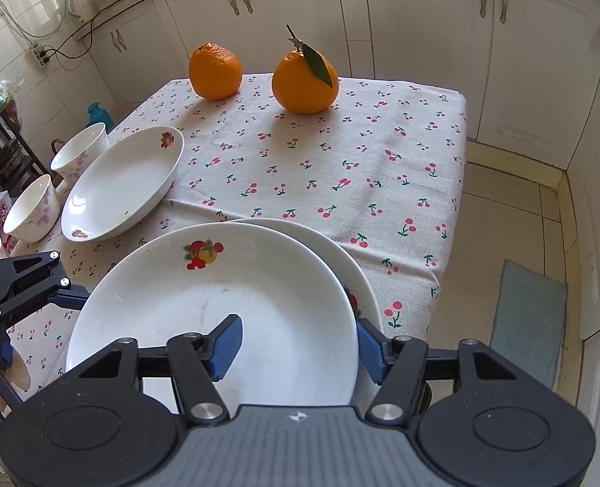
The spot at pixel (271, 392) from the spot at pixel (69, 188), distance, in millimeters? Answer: 463 millimeters
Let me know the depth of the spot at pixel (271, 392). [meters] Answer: 0.140 meters
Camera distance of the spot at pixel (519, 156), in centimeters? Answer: 84.8 centimeters
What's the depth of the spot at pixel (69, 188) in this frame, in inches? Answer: 15.1 inches
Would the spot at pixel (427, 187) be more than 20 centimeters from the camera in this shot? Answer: yes
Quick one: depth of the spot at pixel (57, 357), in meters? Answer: 0.209 meters
